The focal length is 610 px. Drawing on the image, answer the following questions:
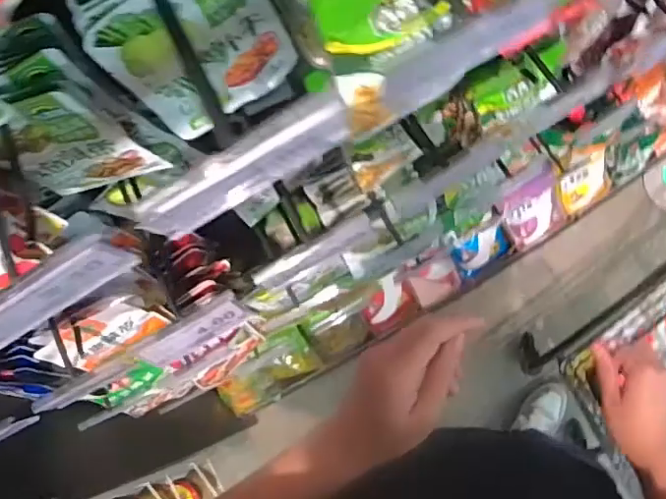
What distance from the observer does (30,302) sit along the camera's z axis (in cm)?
25.7

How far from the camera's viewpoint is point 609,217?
57.70 inches

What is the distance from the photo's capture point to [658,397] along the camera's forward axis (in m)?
0.511

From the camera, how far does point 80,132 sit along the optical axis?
13.91 inches

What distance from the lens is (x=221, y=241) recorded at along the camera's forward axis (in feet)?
2.951

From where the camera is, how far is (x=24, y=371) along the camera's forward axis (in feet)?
1.823

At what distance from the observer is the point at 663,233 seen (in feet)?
4.875

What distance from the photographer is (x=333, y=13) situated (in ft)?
1.027

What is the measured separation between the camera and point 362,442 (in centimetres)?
42.3
